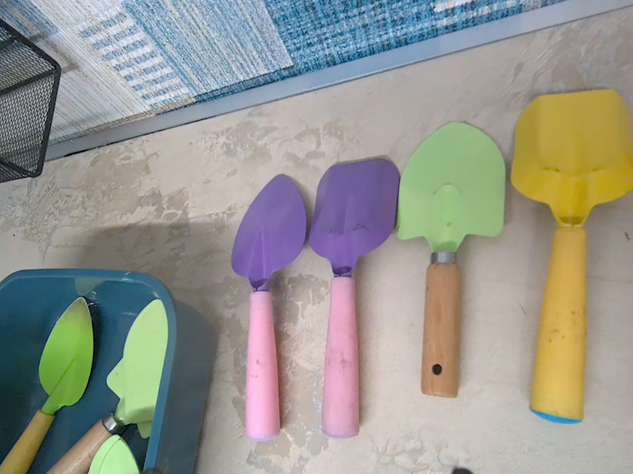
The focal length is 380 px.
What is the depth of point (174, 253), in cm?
37.9
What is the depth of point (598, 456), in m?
0.209
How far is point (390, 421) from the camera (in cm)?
25.7
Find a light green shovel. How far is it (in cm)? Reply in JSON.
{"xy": [452, 194], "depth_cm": 26.5}
